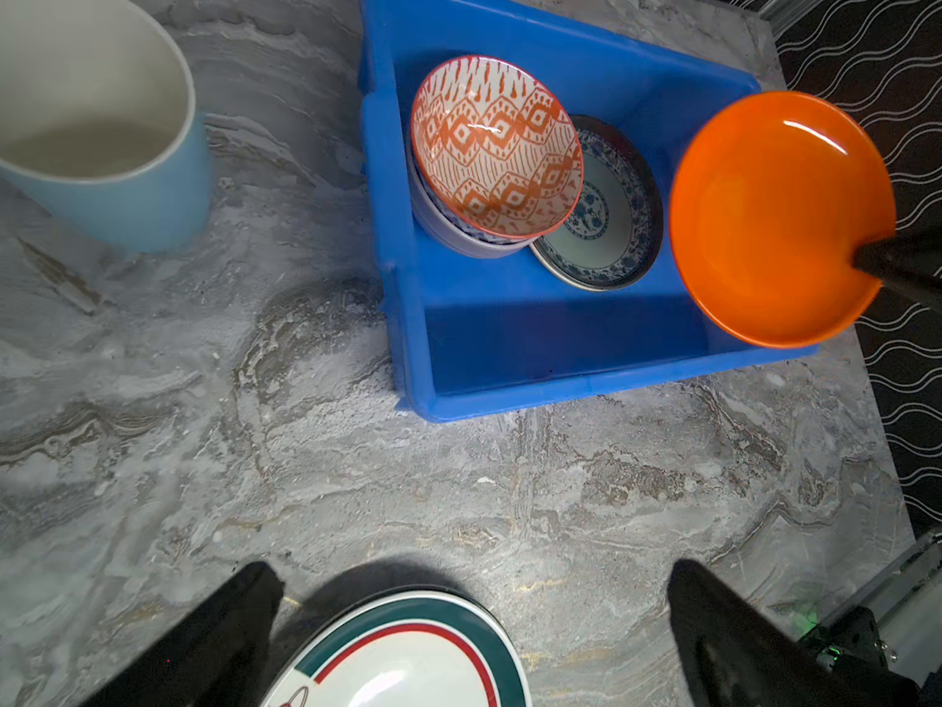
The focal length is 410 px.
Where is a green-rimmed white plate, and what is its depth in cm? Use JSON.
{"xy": [413, 669], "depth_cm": 26.5}
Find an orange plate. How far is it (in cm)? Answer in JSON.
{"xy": [783, 188], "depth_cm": 27.9}
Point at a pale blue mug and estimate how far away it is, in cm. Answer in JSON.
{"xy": [60, 83], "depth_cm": 19.2}
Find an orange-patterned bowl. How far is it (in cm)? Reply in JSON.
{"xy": [495, 142], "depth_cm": 30.7}
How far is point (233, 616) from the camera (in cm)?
8.7
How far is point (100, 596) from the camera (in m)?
0.218
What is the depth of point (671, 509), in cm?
38.5
